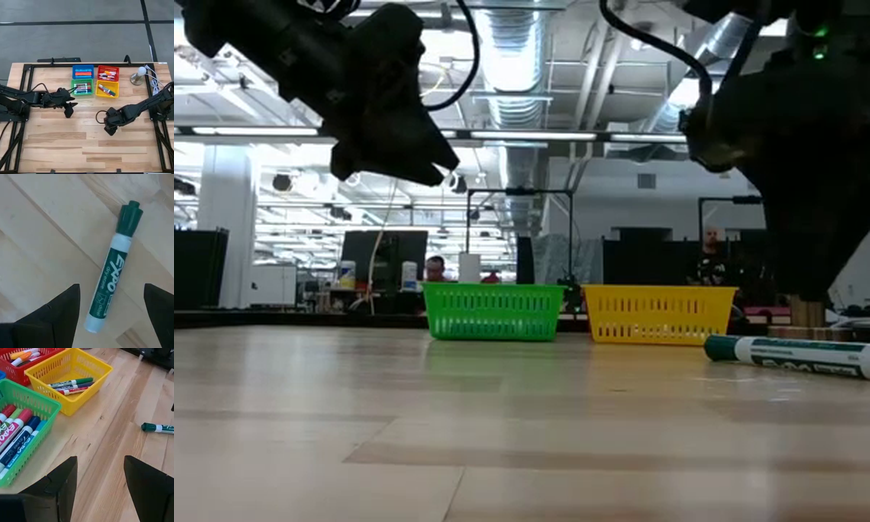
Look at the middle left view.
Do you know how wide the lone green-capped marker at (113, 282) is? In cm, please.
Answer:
1.6cm.
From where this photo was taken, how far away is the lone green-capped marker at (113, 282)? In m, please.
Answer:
0.139m.
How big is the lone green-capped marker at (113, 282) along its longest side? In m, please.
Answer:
0.125m.
